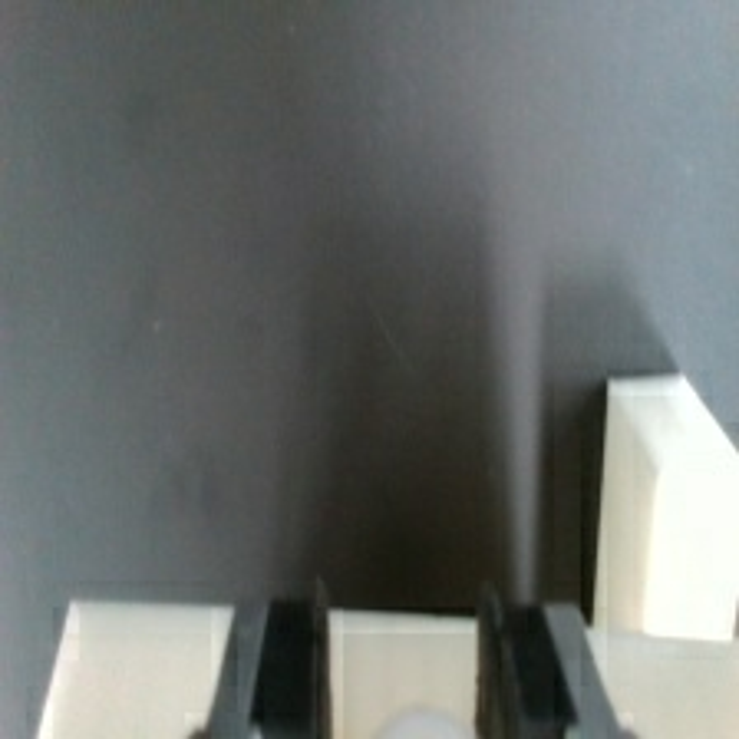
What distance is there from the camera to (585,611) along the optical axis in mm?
162

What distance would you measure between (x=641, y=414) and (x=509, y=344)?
0.112ft

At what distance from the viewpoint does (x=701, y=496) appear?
120 millimetres

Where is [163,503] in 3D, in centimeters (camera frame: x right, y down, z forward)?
(-6.4, 2.4, 15.8)

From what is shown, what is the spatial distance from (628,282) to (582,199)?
0.02m

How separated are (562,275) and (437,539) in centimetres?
5.7

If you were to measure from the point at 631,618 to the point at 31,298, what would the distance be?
6.59 inches

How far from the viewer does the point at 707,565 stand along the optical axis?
0.403 ft

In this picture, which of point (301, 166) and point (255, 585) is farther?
point (255, 585)

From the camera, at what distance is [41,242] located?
141 mm

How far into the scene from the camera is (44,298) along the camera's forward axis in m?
0.14

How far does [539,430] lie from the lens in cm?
14.9

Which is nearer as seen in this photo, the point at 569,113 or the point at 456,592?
the point at 569,113

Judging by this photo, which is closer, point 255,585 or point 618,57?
point 618,57

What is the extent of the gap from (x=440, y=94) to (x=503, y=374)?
4.7cm

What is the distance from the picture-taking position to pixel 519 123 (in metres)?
0.13

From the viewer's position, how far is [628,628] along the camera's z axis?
136 mm

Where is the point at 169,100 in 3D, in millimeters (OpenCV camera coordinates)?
(-52, -37, 132)

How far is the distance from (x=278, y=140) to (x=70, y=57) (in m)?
0.05

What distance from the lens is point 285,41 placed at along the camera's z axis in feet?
0.42

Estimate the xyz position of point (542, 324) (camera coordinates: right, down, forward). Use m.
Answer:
(0.046, -0.006, 0.142)
